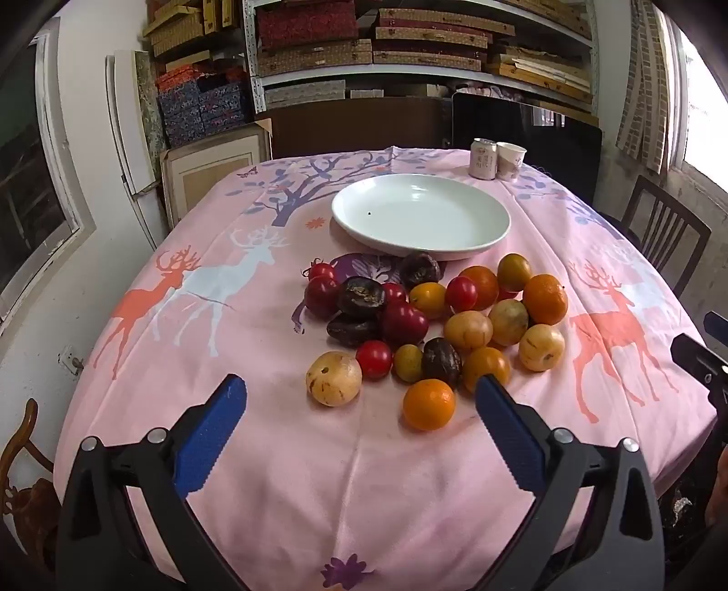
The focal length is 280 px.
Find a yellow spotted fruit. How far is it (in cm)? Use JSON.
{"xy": [333, 378], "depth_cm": 18.9}
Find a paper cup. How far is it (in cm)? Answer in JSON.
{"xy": [511, 160], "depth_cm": 51.0}
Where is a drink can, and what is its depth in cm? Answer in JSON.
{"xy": [483, 158], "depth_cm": 52.2}
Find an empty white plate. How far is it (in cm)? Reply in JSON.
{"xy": [421, 216], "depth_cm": 40.4}
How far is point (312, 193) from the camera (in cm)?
50.6
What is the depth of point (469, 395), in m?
0.197
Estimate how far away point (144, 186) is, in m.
1.066
